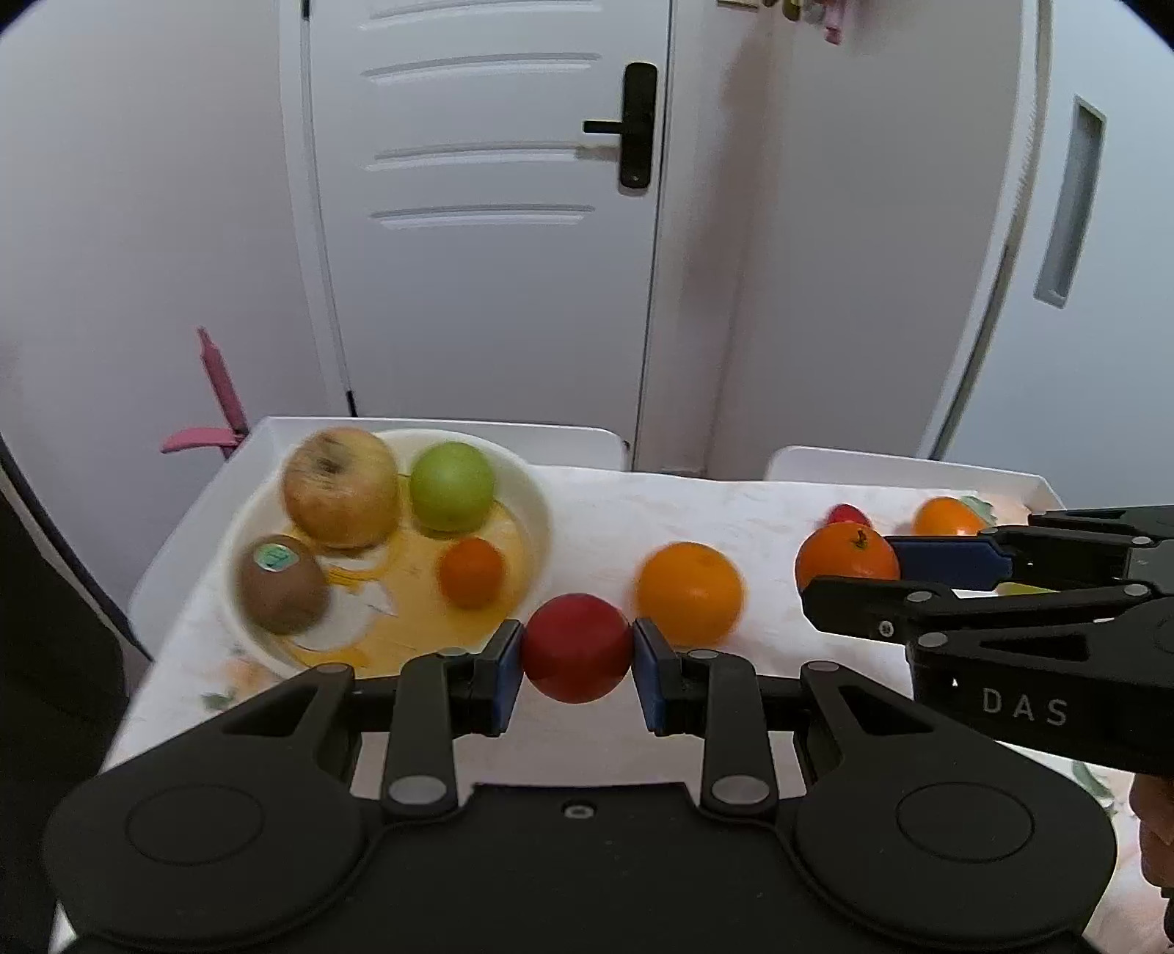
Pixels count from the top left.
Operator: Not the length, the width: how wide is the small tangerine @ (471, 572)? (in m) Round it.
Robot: 0.04
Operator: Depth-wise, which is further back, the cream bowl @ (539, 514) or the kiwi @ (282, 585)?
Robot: cream bowl
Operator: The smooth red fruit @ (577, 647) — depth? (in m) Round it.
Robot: 0.13
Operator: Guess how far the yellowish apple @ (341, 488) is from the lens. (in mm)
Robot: 273
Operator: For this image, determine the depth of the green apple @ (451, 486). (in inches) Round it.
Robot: 12
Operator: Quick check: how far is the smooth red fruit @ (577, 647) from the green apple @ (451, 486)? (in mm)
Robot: 186
